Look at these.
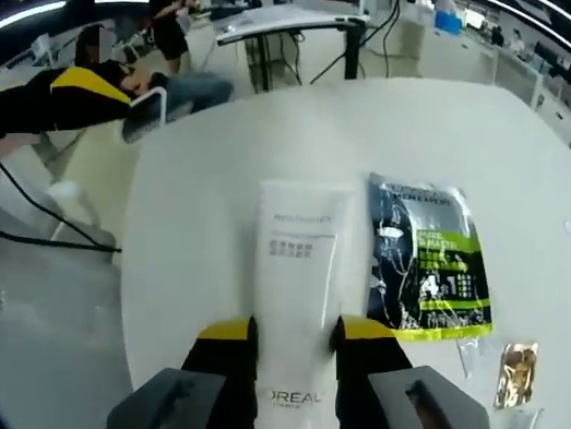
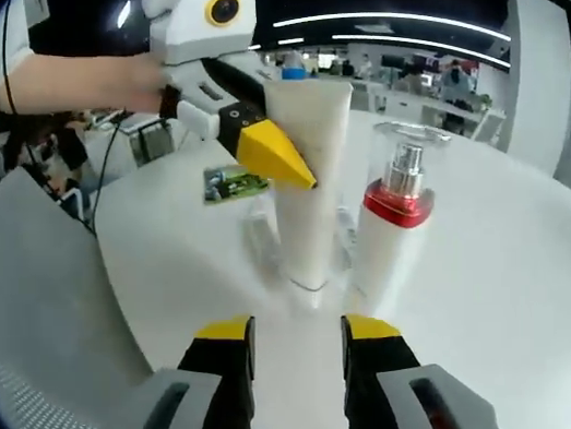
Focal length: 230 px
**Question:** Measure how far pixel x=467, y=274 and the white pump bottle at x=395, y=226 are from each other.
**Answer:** 201mm

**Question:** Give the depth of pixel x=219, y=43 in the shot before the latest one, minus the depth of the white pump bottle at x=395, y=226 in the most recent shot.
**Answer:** 154mm

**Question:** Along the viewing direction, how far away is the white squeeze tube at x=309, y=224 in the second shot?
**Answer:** 152mm

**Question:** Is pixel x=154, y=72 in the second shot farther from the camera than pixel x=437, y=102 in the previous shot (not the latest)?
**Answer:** No

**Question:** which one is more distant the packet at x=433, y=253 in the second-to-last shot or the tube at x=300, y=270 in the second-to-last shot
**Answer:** The packet

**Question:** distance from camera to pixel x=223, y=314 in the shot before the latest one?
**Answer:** 161mm

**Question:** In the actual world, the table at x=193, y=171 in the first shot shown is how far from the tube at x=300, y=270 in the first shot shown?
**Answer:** 203mm

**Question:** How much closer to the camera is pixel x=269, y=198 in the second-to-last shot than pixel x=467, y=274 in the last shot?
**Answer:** 82mm

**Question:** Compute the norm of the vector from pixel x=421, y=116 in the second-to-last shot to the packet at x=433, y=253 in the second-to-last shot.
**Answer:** 254mm

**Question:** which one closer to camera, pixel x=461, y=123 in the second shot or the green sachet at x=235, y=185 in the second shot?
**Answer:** The green sachet at x=235, y=185 in the second shot

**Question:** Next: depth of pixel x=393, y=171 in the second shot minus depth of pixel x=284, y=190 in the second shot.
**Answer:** -38mm

